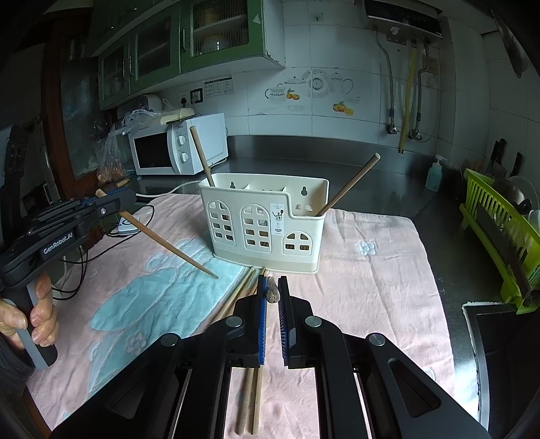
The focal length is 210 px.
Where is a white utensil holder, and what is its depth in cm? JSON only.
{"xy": [261, 220], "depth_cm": 29.9}
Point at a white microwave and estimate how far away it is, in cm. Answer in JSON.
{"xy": [162, 150], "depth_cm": 80.3}
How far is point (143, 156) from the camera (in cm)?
86.7
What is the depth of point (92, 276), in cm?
32.4
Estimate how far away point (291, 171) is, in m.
0.832
